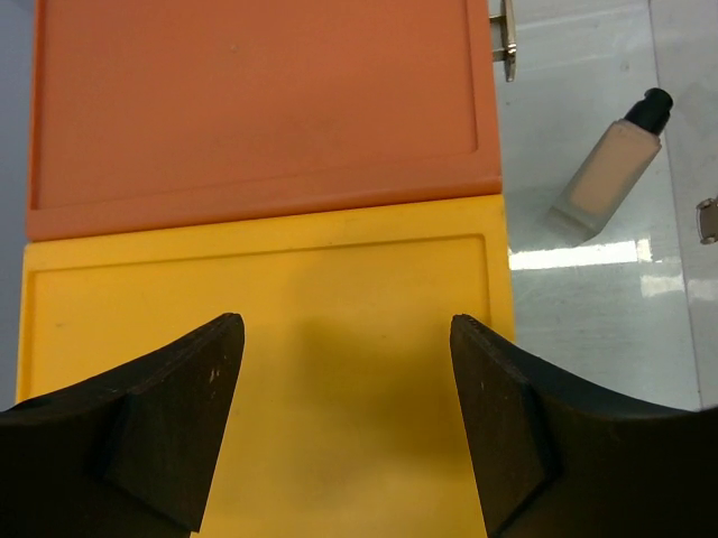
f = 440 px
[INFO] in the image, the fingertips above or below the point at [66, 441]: Above.
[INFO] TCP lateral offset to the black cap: Right 182 mm.
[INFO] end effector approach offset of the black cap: 164 mm.
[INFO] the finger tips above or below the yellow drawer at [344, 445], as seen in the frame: Above.
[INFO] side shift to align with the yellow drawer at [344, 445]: Left 1 mm.
